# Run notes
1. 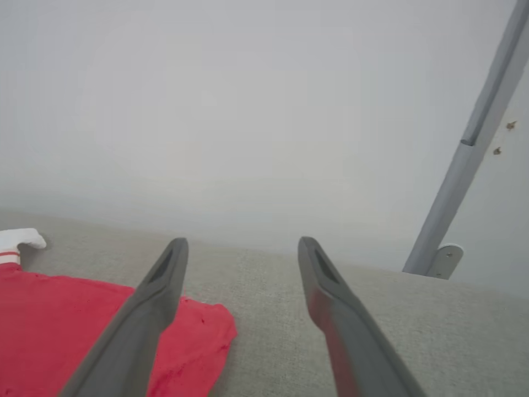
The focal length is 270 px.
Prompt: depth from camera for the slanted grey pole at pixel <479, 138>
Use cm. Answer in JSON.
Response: {"result_cm": 39.8}

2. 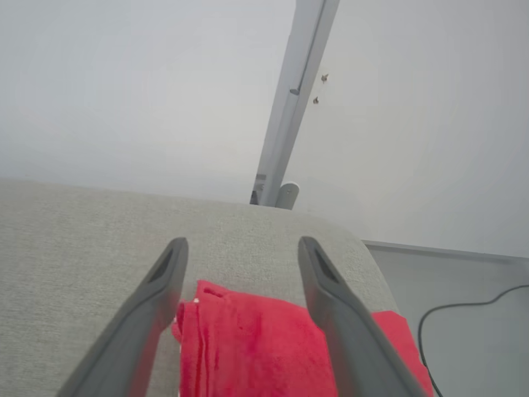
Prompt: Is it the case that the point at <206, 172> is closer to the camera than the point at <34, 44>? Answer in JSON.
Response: {"result": false}

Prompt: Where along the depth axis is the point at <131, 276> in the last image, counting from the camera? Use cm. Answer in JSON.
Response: {"result_cm": 27.3}

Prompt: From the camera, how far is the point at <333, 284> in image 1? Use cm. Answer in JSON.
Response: {"result_cm": 8.1}

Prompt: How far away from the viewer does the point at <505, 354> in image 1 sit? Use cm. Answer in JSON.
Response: {"result_cm": 25.9}

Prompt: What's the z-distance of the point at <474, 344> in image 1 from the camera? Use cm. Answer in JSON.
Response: {"result_cm": 26.6}

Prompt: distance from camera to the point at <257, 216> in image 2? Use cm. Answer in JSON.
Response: {"result_cm": 41.3}

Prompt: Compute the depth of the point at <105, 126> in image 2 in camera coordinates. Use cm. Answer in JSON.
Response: {"result_cm": 42.7}

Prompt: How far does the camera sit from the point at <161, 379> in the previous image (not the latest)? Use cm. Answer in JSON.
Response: {"result_cm": 19.0}

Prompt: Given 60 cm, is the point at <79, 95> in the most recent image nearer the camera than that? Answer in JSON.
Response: {"result": true}

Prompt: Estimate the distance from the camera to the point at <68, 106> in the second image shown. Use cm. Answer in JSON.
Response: {"result_cm": 39.4}

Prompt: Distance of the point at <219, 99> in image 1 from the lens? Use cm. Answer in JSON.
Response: {"result_cm": 39.6}

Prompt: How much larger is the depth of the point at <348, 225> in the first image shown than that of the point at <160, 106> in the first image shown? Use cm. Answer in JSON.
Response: {"result_cm": 8.2}

